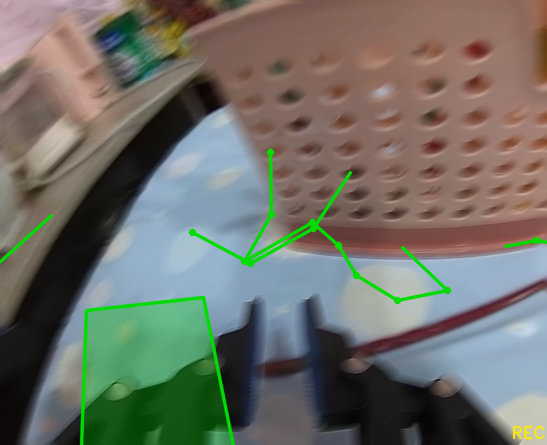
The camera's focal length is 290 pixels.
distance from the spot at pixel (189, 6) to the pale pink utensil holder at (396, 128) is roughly 0.10 m
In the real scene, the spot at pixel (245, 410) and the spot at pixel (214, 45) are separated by 0.13 m, point to point.
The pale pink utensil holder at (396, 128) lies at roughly 0.11 m from the camera.
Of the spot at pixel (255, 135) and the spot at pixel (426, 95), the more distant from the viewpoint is the spot at pixel (255, 135).
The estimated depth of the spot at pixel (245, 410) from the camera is 0.07 m.
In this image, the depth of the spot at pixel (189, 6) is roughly 0.10 m.
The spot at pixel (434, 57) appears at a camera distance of 0.08 m.
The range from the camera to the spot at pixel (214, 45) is 0.10 m.
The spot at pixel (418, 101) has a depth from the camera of 0.09 m.
